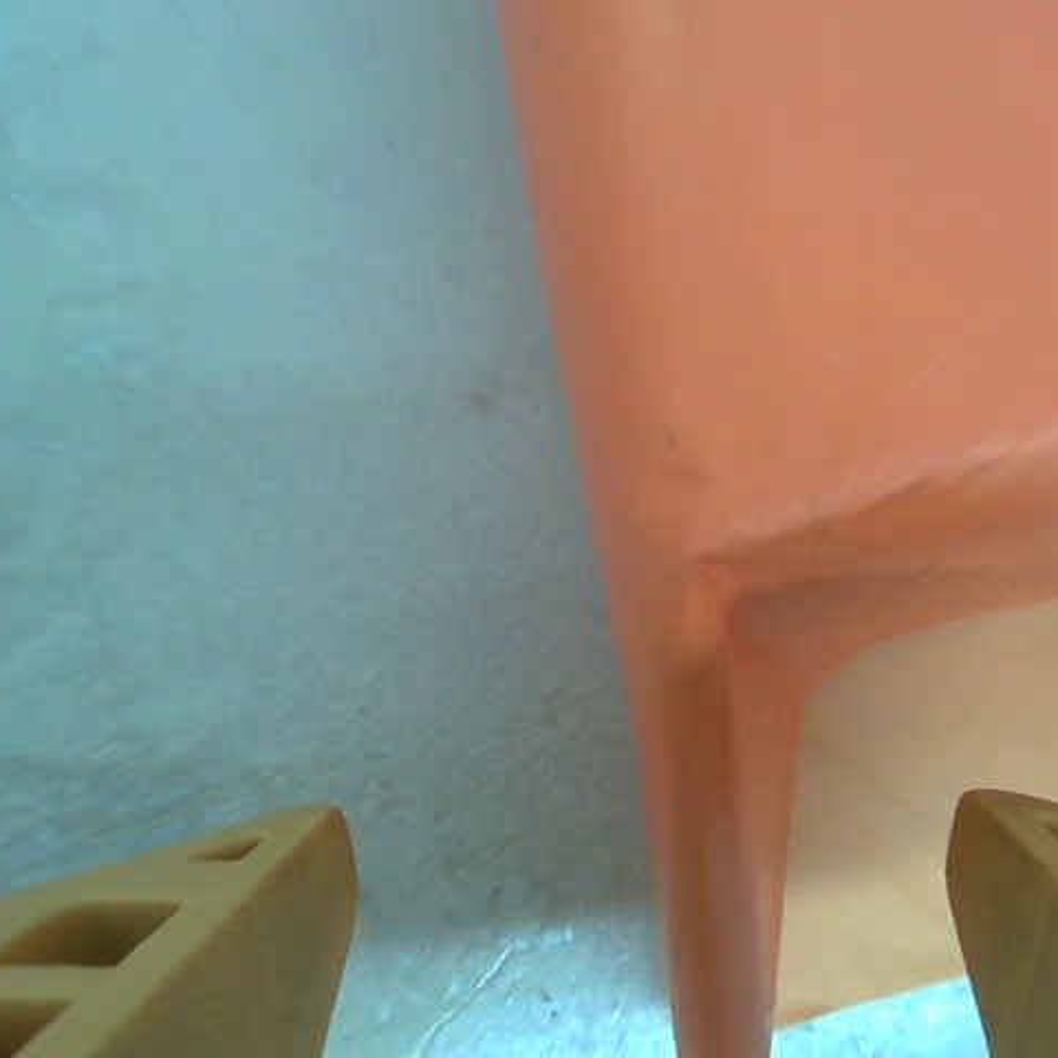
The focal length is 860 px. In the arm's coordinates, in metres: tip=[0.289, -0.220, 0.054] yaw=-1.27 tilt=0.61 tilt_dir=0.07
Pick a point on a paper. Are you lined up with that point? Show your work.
Paper: at (713, 884)
Spot straight below the gripper: (607, 784)
Offset right in the image ≈ 0.015 m
Offset up in the image ≈ -0.014 m
Image right, in the arm's axes = (cos(yaw), sin(yaw)) = (cos(-1.27), sin(-1.27)) = (0.296, -0.955)
Image up, in the arm's axes = (-sin(yaw), cos(yaw)) = (0.955, 0.296)
Move = offset right × image right + offset up × image up = 0.015 × (0.296, -0.955) + (-0.014) × (0.955, 0.296) = (-0.009, -0.018) m
New position = tip + move = (0.289, -0.220) + (-0.009, -0.018) = (0.280, -0.238) m
Distance to move = √((-0.009)² + (-0.018)²) = 0.02012 m
Lined up (within 0.02 m)? 0.02012 ≥ 0.02, so no
